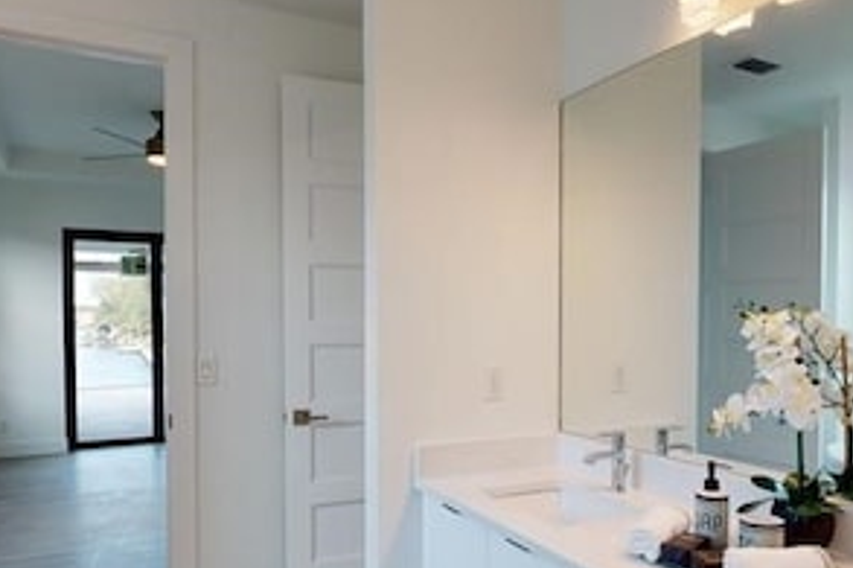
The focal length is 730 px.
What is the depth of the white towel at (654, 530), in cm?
153.1
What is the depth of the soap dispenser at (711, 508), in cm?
152.2
